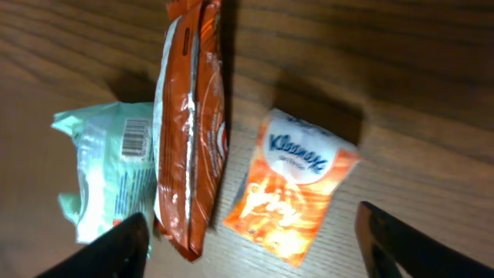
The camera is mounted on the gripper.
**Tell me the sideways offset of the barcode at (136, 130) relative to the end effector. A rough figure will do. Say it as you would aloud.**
left by seven centimetres

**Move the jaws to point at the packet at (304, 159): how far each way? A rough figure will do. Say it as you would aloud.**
right by three centimetres, up by one centimetre

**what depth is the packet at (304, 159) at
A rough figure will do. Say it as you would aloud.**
twelve centimetres

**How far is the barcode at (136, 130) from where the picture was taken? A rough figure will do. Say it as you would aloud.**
fifteen centimetres

